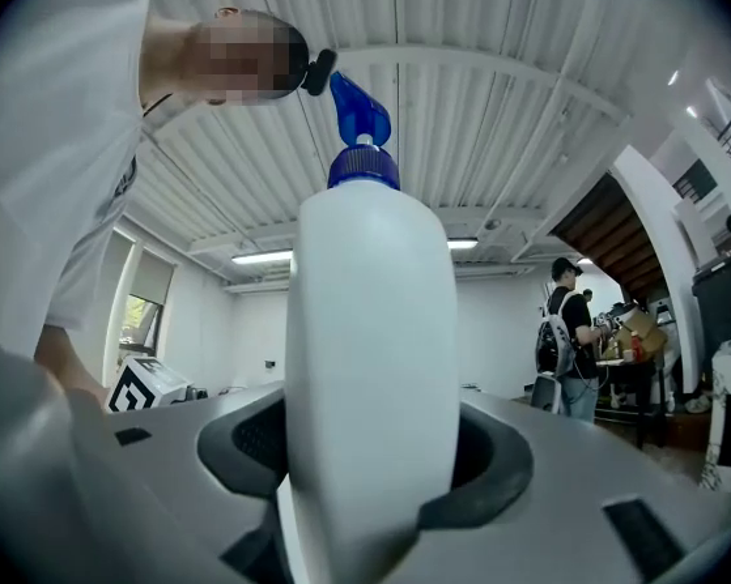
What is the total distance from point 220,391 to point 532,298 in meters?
6.526

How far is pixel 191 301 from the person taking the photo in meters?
2.848

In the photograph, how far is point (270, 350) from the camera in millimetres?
3609

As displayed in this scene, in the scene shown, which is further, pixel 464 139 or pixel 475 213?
pixel 475 213

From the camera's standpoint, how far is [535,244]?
268.2 centimetres

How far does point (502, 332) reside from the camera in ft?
10.712

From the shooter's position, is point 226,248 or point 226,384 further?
point 226,384

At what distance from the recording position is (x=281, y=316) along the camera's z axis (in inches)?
149.32

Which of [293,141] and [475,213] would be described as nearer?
[293,141]

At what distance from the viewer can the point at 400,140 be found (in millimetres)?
1426

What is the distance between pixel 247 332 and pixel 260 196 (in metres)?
2.962

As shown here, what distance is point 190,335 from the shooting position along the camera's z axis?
8.982 feet

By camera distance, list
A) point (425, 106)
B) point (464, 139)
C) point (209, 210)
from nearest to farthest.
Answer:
point (425, 106) < point (464, 139) < point (209, 210)

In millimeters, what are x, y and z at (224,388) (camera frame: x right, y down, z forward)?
(-2827, 1979, 3272)

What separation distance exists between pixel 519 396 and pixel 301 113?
4987mm

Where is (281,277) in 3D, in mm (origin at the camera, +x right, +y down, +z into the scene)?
(-1590, -266, 3576)

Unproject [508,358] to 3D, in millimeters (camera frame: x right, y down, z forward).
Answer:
(2619, 1249, 3114)

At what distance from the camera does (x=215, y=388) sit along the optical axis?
304.9cm

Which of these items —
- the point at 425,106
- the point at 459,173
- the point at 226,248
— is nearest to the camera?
the point at 425,106

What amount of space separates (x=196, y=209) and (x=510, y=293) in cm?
537.6

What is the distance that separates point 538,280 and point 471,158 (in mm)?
3412

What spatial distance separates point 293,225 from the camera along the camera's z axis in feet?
7.790

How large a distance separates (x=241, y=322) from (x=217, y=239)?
6.663ft
